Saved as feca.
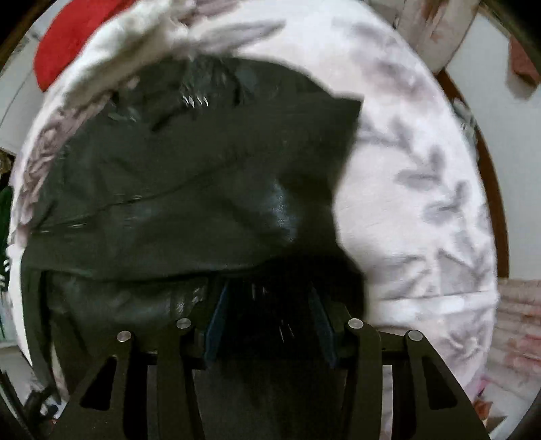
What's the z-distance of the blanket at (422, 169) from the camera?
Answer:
Approximately 171 mm.
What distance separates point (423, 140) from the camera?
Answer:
Approximately 173 mm.
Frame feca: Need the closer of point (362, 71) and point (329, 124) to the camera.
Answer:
Point (329, 124).
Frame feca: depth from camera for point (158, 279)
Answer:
Approximately 158 mm.
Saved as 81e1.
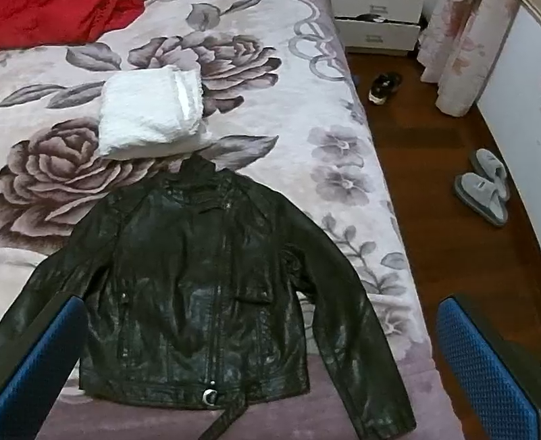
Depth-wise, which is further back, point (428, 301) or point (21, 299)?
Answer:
Point (428, 301).
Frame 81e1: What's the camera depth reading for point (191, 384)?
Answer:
Approximately 711 mm.
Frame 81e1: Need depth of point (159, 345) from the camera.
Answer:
Approximately 740 mm.
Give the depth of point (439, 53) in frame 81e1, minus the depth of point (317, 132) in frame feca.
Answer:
1625 mm.
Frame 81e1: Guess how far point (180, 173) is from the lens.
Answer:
Approximately 974 mm.
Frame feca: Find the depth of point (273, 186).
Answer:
Approximately 155 mm.
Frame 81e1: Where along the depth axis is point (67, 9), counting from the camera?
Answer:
Approximately 1195 mm.
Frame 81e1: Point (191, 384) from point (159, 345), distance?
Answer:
Approximately 95 mm.
